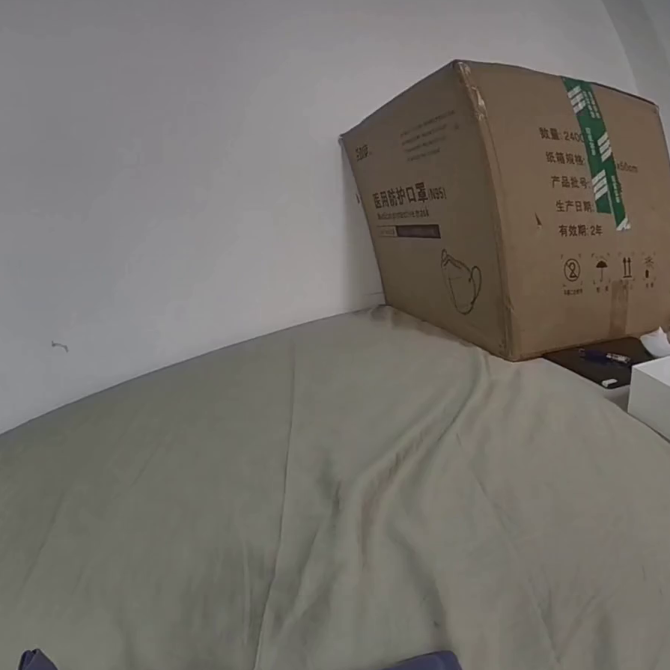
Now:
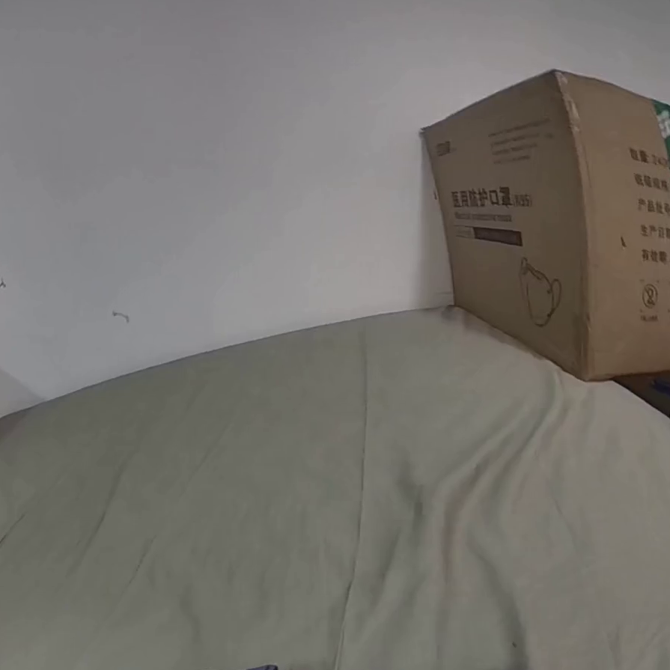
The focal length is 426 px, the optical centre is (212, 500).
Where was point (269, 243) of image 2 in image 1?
[197, 263]
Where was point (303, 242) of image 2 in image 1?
[230, 259]
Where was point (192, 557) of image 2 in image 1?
[124, 573]
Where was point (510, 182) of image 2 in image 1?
[424, 177]
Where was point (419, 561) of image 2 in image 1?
[338, 554]
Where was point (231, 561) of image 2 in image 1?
[159, 573]
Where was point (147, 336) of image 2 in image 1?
[86, 365]
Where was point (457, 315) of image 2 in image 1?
[387, 314]
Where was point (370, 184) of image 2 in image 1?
[292, 195]
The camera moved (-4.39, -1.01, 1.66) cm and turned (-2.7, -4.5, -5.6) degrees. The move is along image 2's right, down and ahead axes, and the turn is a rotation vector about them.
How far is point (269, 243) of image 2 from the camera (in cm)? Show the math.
Match in image 1: (197, 263)
Lens distortion: too large to triangulate
Depth ≈ 97.2 cm
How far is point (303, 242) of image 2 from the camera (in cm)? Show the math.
Match in image 1: (230, 259)
Lens distortion: too large to triangulate
Depth ≈ 96.2 cm
